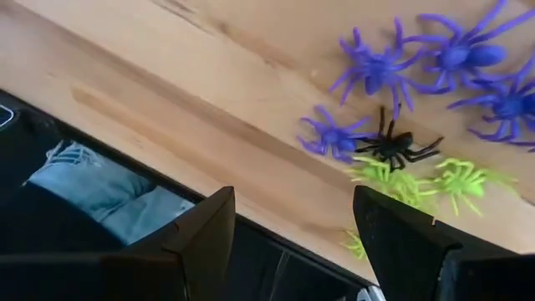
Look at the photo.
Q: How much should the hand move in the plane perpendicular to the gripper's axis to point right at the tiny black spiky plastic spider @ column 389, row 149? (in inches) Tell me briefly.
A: It needs 1.5 inches to the right and 0.7 inches up.
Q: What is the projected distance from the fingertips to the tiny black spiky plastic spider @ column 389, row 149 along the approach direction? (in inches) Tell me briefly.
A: 0.4 inches ahead.
